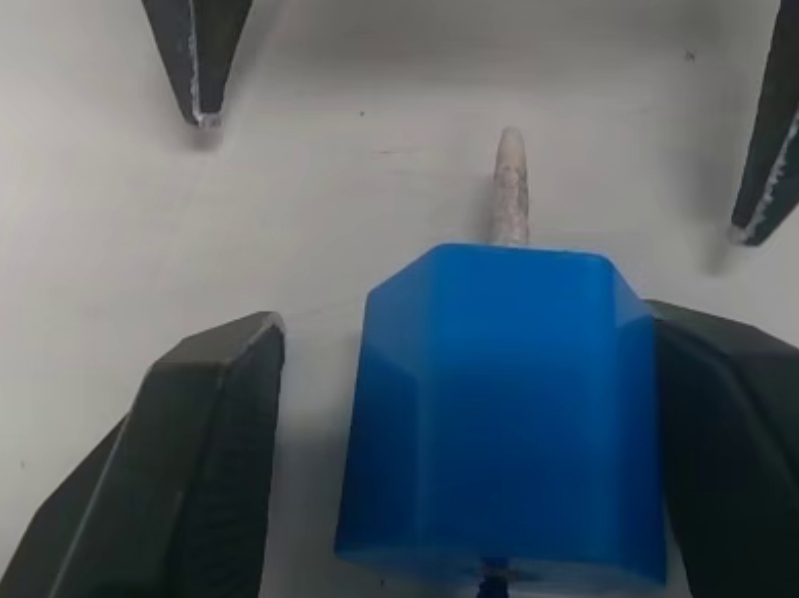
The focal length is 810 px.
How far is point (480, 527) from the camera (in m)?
0.074
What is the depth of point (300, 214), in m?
0.112
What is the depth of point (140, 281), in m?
0.108
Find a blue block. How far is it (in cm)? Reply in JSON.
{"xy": [502, 451], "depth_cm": 7.5}
